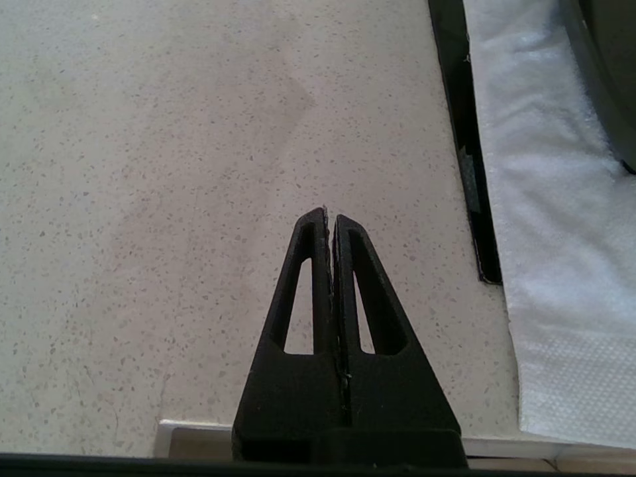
the point at (x=132, y=151) z distance from camera: 302 millimeters
the point at (x=427, y=251) z-depth: 287 millimeters
the point at (x=491, y=428) vs the point at (x=457, y=189) farther: The point at (x=457, y=189)
larger camera distance the point at (x=365, y=214) or the point at (x=218, y=430): The point at (x=365, y=214)
the point at (x=399, y=101) depth: 352 millimeters
d(the point at (x=427, y=251), the point at (x=399, y=101)): 134 millimeters
